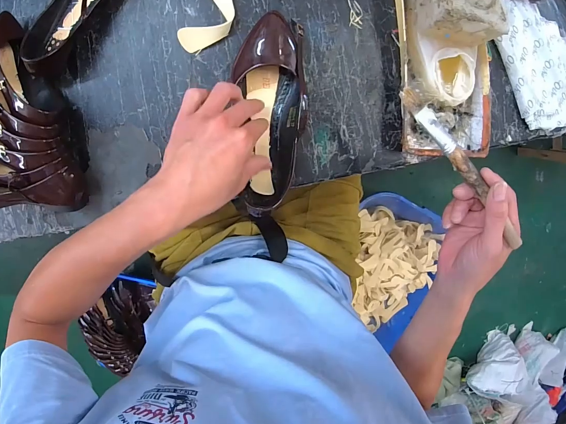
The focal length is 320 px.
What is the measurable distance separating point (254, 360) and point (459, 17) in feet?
1.368

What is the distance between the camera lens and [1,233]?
1.339 feet

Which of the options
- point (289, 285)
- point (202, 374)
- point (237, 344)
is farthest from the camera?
point (289, 285)

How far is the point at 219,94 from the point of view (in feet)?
0.946

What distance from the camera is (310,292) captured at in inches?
15.38

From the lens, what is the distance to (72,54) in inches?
13.62

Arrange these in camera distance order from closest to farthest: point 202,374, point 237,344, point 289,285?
1. point 202,374
2. point 237,344
3. point 289,285

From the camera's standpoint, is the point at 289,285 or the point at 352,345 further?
the point at 289,285

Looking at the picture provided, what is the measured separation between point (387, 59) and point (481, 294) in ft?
4.793

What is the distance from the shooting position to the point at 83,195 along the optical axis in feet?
1.273

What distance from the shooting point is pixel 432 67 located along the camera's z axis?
34.2 centimetres

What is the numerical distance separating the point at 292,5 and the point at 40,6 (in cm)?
40.0

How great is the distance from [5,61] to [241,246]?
47.5 cm

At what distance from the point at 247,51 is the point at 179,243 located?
319 mm

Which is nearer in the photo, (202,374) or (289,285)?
(202,374)

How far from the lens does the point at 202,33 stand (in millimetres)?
343

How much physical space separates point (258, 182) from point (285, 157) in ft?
0.152

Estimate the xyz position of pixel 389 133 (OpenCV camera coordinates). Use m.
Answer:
(0.143, -0.101, 0.400)

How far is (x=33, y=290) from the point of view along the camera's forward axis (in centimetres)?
24.5

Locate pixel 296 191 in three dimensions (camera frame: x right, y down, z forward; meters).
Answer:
(0.024, -0.035, 0.551)

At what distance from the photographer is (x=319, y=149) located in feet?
1.316

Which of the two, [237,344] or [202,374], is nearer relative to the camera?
[202,374]

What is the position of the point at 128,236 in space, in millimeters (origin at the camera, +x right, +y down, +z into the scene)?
(-137, 24, 260)
